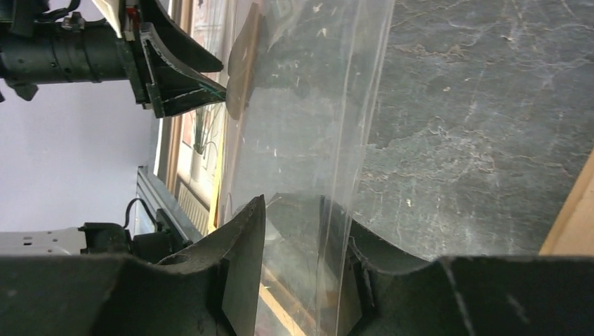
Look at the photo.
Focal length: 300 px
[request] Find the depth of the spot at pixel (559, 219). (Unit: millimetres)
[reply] The distance between the lens and the spot at pixel (559, 219) is 138 millimetres.
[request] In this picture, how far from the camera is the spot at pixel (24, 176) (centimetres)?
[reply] The camera is separated from the spot at pixel (24, 176) by 64.5 centimetres.
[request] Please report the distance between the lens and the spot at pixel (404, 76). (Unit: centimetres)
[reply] The camera sees the spot at pixel (404, 76) at a depth of 20.3 centimetres.
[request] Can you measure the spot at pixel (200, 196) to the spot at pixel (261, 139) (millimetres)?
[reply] The straight-line distance between the spot at pixel (200, 196) and the spot at pixel (261, 139) is 179 millimetres.
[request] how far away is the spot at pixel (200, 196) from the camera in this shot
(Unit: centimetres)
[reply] In this image, the depth of the spot at pixel (200, 196) is roughly 45.8 centimetres.
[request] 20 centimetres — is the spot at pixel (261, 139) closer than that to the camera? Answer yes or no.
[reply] No
